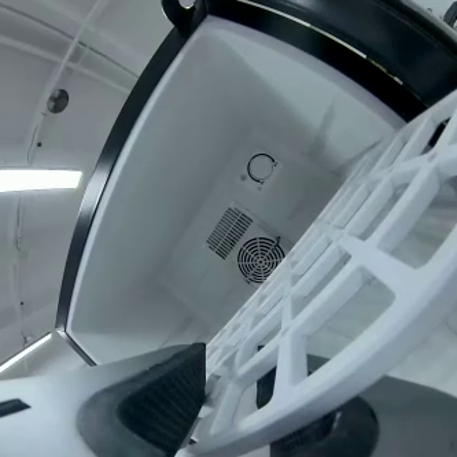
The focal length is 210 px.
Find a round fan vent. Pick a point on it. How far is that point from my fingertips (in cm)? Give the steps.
Where the fingertips would meet: pixel (222, 339), depth ≈ 10.7 cm
Round fan vent: pixel (258, 257), depth ≈ 33.7 cm
Forward = object depth - fingertip depth = 33.7 - 10.7 = 23.0 cm
Right of the fingertips ≈ 4.4 cm
Down from the fingertips ≈ -2.7 cm
Total distance = √(forward² + right² + down²) = √(23.0² + 4.4² + (-2.7)²) = 23.6 cm
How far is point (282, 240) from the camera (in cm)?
32.7
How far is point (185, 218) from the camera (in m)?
0.333
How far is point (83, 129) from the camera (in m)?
1.926
